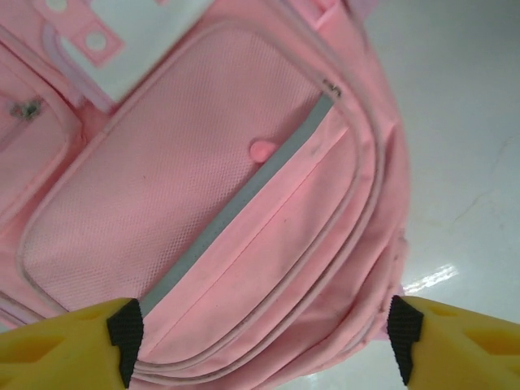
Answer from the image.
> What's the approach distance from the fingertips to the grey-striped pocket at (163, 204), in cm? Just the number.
11.1
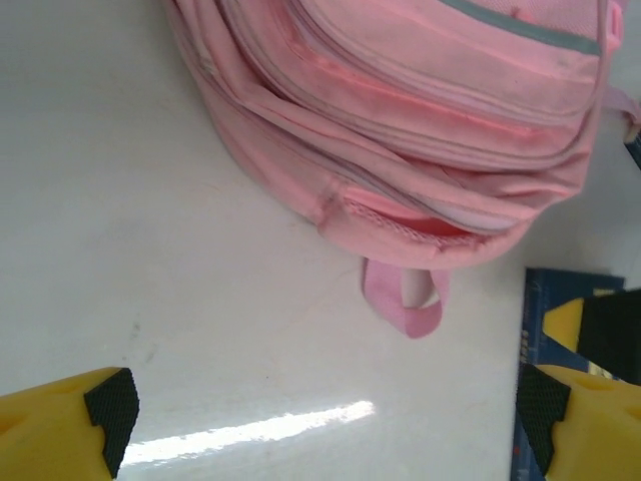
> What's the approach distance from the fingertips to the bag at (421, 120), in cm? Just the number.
13.4
